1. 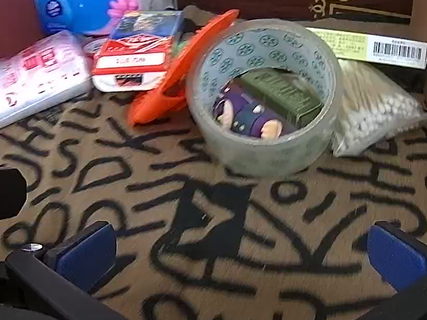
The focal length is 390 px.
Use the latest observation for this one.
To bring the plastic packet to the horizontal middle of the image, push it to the right.
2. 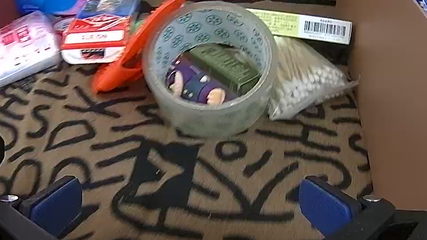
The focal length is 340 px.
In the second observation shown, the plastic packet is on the left.
